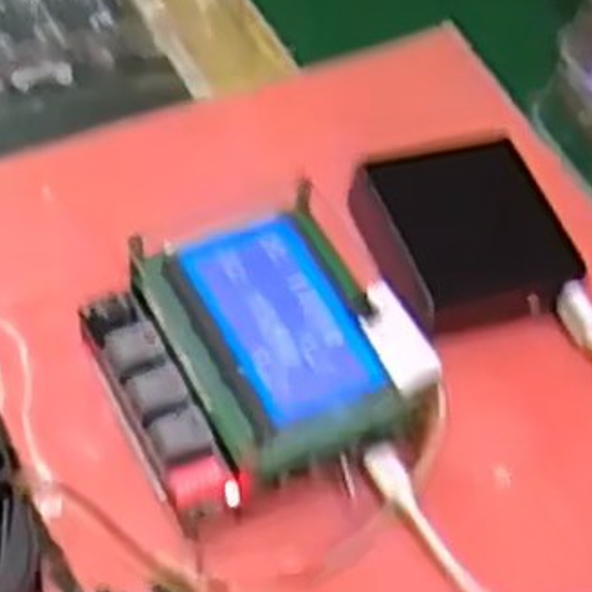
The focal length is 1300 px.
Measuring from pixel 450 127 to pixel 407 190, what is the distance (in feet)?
0.114

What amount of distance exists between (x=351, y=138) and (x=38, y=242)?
0.430 feet

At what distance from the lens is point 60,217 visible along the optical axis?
1.693 feet

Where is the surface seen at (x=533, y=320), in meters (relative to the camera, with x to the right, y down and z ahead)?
(0.088, 0.009, 0.488)

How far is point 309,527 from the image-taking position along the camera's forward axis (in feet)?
1.428

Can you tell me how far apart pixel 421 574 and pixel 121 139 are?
220 mm

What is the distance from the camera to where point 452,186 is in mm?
508

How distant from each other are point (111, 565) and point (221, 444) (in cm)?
5.4

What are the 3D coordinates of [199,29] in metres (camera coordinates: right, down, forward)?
(-0.043, -0.118, 0.574)

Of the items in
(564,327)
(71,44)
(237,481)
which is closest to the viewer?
(237,481)

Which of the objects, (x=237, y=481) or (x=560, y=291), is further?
(x=560, y=291)

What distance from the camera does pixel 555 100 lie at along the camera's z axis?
22.58 inches

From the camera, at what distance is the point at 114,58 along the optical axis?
0.562m

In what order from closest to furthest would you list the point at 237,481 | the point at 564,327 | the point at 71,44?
the point at 237,481, the point at 564,327, the point at 71,44

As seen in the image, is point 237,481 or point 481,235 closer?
point 237,481

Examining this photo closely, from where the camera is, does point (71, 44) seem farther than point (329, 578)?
Yes

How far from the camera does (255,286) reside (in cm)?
43.5

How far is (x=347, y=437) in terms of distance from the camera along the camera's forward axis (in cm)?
41.6

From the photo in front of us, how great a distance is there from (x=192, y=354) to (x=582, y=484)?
5.60 inches

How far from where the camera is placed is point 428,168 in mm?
510

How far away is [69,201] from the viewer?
51.9 cm

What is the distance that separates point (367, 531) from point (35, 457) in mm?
114

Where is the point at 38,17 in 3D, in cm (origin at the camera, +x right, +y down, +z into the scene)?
(-11.1, -12.0, 55.7)
